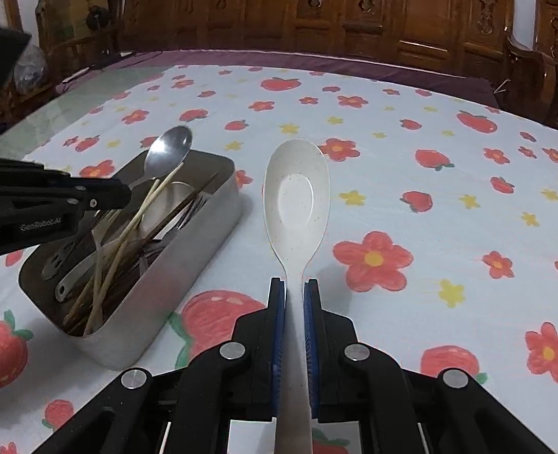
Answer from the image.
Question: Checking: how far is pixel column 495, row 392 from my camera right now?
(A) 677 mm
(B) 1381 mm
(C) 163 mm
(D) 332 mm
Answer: C

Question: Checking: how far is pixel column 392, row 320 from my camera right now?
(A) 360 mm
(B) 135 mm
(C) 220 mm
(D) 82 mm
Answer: C

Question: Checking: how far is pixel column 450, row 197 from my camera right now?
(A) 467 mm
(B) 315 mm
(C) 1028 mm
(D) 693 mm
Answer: B

